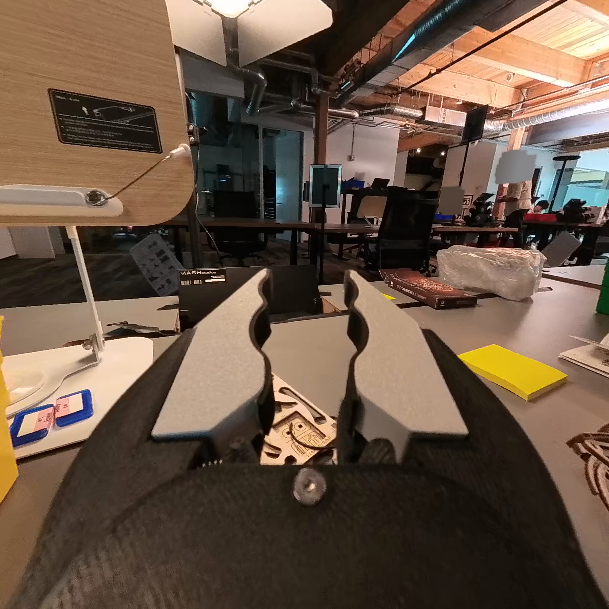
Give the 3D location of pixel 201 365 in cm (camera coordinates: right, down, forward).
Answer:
(-3.0, 1.8, 8.1)

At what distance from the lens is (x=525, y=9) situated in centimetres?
234.7

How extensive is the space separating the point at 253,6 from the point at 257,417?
675mm

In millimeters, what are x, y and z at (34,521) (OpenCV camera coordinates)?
(-145, 117, 154)

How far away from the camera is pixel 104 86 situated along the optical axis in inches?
8.80

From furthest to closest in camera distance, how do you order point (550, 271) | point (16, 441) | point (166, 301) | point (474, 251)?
point (550, 271) > point (474, 251) > point (166, 301) > point (16, 441)

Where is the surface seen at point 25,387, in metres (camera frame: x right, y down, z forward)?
(-0.241, 0.072, 0.245)

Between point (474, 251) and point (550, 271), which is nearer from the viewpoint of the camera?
point (474, 251)

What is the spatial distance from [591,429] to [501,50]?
625.0 centimetres

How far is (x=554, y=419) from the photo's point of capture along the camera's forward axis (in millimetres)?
231

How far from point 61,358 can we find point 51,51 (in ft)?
0.876

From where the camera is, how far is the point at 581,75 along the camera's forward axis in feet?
15.212

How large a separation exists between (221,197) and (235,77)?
2.519 m

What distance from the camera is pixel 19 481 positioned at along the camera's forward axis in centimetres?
17.5

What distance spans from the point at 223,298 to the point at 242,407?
43.5 centimetres

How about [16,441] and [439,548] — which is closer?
[439,548]

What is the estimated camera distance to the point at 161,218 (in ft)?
0.821

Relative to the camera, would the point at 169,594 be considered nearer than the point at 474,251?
Yes

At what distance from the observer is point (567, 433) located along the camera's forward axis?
8.54 inches

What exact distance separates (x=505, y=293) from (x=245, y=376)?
2.055 ft

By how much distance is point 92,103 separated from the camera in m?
0.220

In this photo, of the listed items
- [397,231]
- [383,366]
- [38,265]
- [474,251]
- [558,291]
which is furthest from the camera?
[38,265]

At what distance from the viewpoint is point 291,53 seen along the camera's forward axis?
160.48 inches
